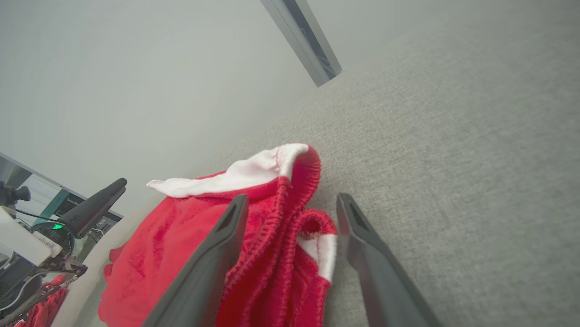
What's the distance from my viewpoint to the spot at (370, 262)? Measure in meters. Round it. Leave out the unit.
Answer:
0.07
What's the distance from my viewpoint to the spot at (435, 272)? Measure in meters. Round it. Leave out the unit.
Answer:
0.08
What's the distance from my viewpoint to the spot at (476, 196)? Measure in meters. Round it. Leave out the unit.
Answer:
0.08
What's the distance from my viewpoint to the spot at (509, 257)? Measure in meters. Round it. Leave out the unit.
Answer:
0.07
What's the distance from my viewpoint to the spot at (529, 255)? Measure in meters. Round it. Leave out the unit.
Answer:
0.06
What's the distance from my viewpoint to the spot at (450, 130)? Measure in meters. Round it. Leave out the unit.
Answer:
0.11
